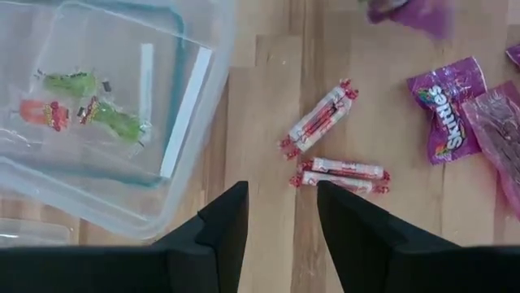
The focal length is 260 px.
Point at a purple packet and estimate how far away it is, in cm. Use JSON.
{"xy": [452, 85], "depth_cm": 23.1}
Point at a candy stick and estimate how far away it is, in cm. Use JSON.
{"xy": [318, 121], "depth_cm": 23.9}
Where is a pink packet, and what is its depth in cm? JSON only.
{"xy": [491, 111], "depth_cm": 22.7}
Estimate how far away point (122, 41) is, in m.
0.258
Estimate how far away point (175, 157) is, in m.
0.254
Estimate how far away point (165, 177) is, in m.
0.256
